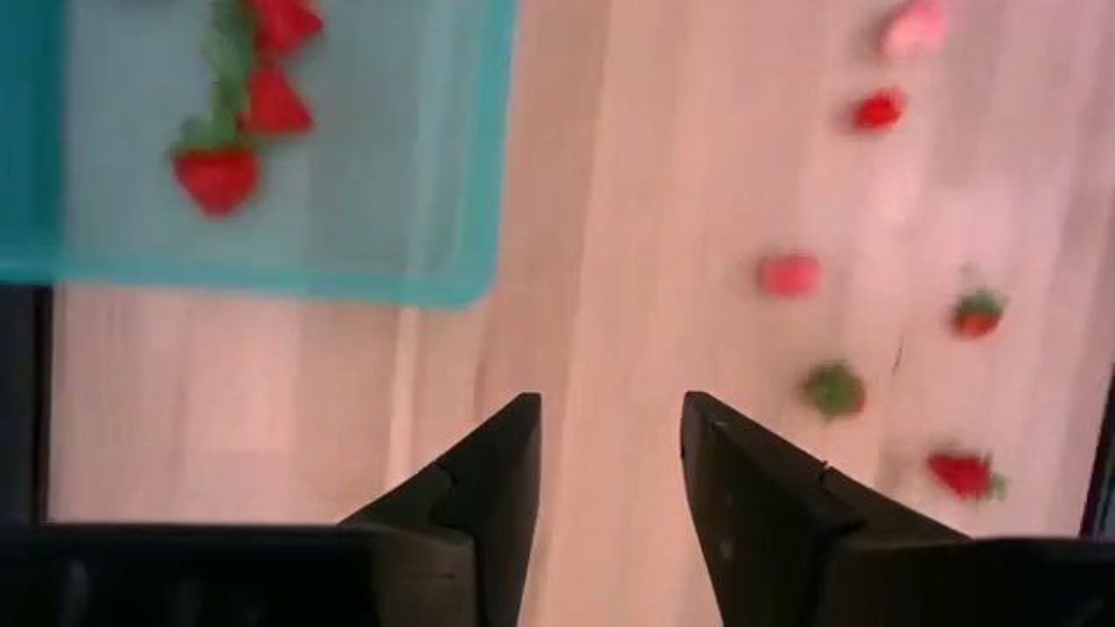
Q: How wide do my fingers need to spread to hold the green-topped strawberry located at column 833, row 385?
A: ~3.8 cm
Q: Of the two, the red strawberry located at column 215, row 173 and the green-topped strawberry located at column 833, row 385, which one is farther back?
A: the green-topped strawberry
